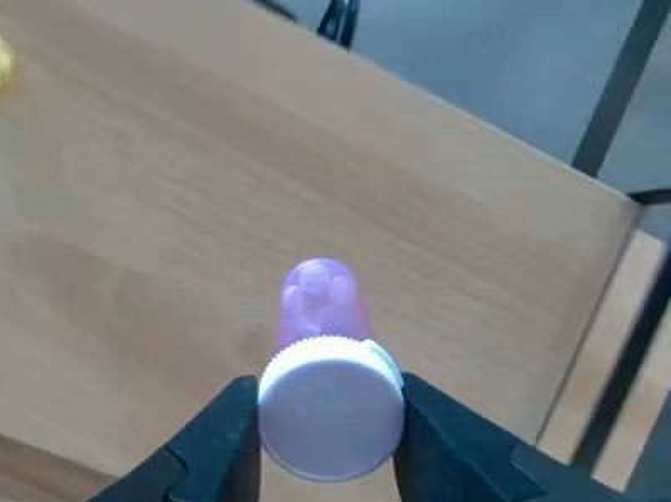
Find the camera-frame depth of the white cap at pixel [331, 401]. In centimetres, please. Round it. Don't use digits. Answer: Nine centimetres
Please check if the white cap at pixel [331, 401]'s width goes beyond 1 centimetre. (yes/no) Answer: Yes
